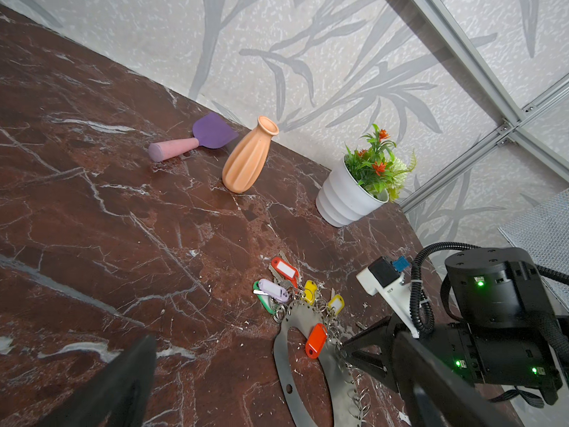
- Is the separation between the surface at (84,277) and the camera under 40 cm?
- Yep.
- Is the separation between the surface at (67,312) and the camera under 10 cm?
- Nope.
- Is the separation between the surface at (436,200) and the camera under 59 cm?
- Nope.
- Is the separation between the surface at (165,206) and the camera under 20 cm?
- Nope.
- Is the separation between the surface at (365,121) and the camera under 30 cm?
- Nope.
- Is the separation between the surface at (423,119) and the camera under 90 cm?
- Yep.
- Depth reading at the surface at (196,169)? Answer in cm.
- 40.7 cm.
